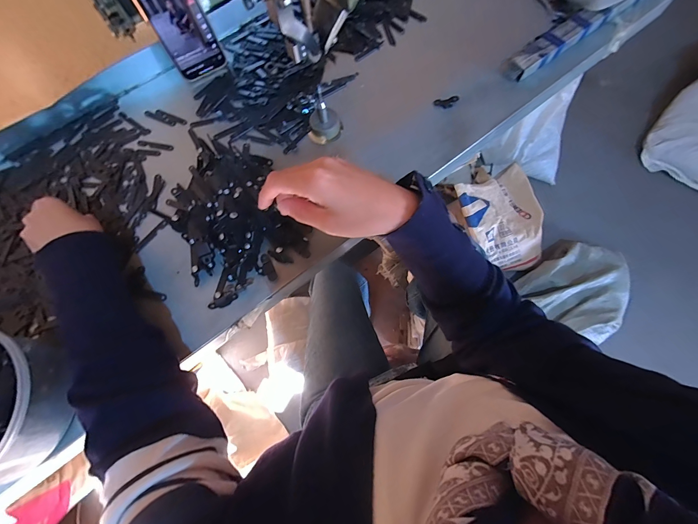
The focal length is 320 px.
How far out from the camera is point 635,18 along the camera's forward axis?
480 mm

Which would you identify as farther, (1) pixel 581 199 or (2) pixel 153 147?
(1) pixel 581 199

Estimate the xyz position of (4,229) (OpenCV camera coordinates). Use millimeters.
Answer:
(-440, -41, 404)

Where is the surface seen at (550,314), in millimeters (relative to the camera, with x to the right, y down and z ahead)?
(726, 191, 1136)

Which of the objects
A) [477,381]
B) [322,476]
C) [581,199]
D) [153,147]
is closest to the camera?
[322,476]

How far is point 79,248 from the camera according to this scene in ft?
1.03

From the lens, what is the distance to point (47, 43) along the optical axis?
3.104ft

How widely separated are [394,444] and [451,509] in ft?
0.27

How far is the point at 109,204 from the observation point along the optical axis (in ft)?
1.35

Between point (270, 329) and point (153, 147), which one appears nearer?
point (153, 147)

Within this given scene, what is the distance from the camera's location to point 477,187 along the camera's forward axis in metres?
1.18

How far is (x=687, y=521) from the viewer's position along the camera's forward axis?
0.404ft

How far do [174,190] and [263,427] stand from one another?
2.882 feet

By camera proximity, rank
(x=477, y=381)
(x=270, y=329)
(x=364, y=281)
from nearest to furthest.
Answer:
(x=477, y=381) → (x=364, y=281) → (x=270, y=329)

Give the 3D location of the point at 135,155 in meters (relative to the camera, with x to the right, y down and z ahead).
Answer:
(-0.295, -0.146, 0.438)

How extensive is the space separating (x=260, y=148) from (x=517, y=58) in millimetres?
376

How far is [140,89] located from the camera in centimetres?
48.0

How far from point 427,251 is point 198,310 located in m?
0.27

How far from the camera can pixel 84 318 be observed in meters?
0.30

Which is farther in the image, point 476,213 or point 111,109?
point 476,213

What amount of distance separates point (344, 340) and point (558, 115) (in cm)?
121.2

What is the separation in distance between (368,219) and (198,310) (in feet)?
0.78

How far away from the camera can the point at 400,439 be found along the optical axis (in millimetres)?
227
